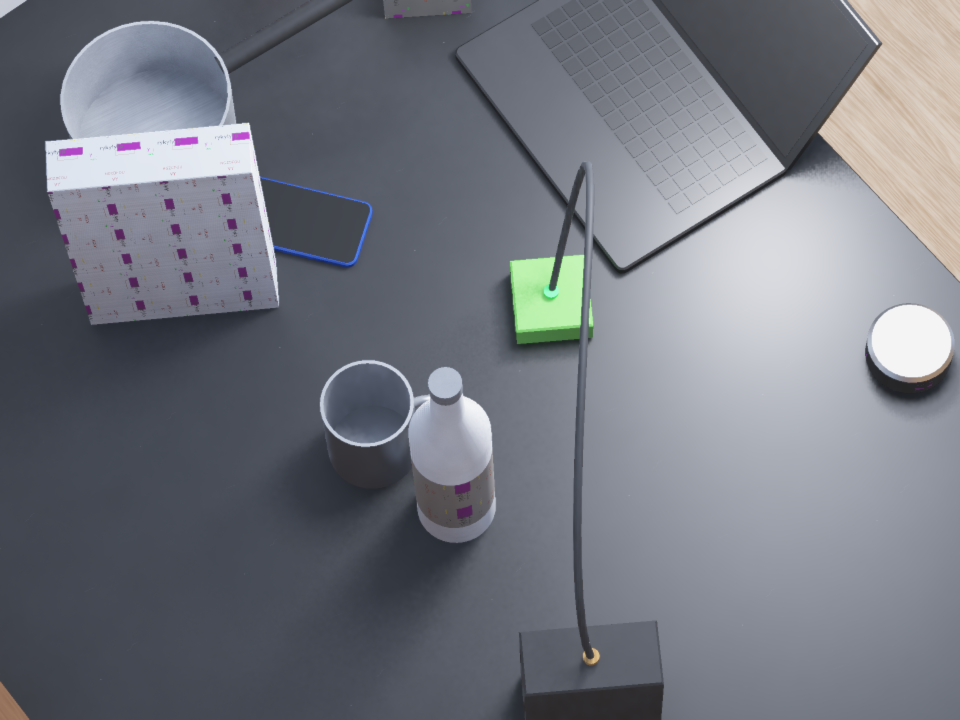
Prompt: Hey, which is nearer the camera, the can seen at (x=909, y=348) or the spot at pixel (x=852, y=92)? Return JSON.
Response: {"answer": "can seen at (x=909, y=348)"}

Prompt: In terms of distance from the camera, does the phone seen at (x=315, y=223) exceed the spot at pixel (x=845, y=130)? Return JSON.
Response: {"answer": false}

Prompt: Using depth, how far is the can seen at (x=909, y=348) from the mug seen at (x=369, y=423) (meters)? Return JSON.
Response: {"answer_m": 0.53}

